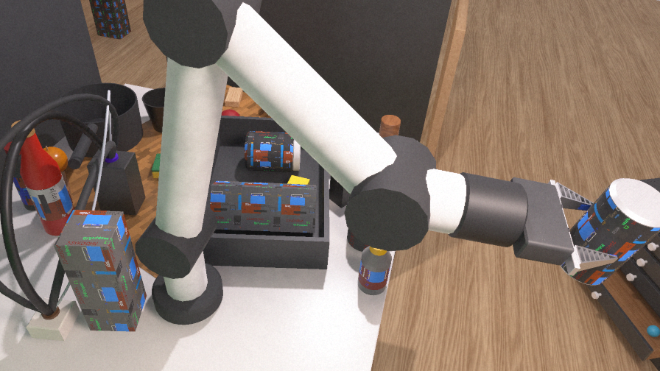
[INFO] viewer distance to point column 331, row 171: 20.9 in
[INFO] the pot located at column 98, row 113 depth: 48.7 in
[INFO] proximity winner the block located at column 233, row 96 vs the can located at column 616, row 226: The can
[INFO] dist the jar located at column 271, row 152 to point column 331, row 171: 22.0 in
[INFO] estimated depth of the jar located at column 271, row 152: 42.3 in
